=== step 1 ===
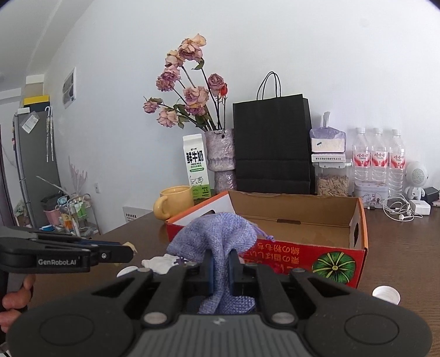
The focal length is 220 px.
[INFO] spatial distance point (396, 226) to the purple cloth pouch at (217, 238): 0.474 m
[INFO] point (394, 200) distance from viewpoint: 0.486 m
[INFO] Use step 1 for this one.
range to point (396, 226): 0.370 m
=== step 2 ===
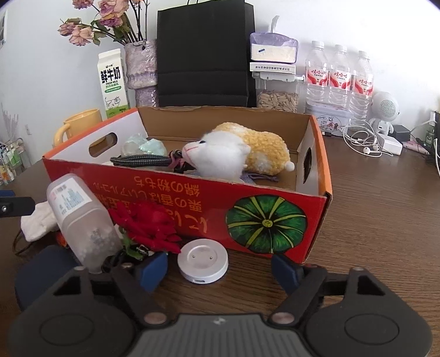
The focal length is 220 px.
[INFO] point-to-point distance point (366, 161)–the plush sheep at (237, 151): 0.284 m
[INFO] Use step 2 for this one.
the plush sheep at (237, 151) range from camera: 0.203 m
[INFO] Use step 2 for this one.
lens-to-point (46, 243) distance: 0.183 m
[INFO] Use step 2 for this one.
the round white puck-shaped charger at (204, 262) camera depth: 0.160 m
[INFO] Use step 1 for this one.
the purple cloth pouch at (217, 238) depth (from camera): 0.139 m
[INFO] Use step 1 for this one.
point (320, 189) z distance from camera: 0.591 m
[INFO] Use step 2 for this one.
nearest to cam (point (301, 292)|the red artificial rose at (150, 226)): point (301, 292)
